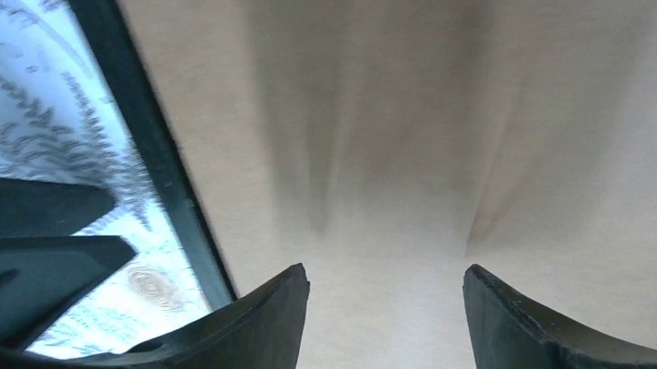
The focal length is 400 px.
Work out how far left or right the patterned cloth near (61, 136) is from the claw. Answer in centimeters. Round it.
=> left by 15
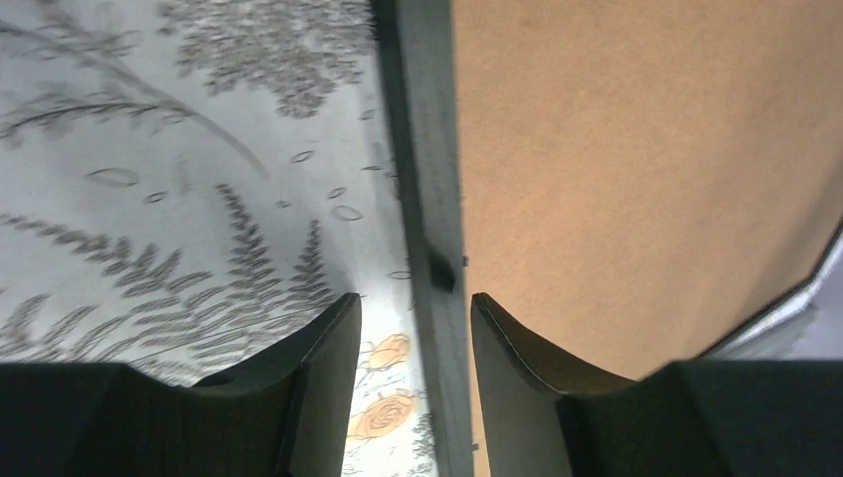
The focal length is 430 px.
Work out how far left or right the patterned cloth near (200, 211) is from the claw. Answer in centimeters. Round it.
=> left by 6
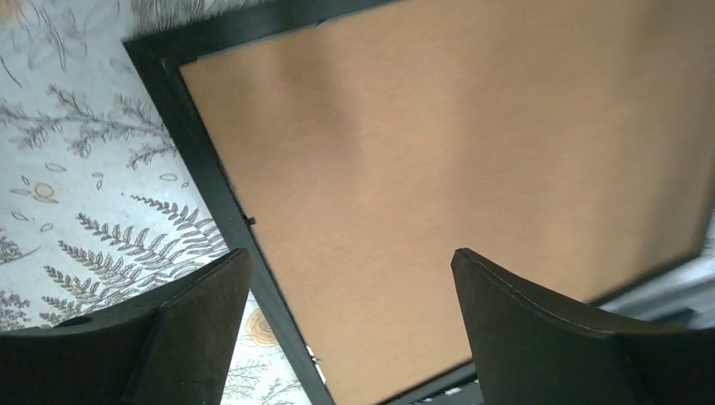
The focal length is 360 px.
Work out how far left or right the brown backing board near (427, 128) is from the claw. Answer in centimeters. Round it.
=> right by 5
